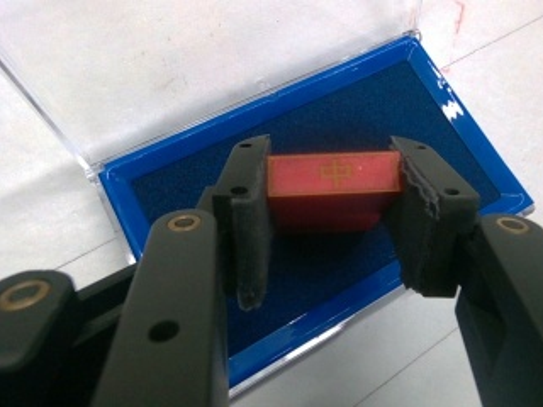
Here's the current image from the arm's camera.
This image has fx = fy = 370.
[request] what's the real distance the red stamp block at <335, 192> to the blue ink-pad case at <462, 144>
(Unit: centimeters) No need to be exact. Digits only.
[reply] 7
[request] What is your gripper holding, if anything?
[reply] I am holding a red block with a character marked on its face.
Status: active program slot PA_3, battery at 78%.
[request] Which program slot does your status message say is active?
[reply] The active program slot is PA_3.
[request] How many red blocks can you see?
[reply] One red block.
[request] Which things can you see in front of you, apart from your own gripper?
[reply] A red block, an open blue case with a clear lid, and a white surface.
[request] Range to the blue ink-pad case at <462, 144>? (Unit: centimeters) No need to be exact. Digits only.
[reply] 13
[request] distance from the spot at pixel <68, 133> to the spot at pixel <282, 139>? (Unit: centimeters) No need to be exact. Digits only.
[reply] 8
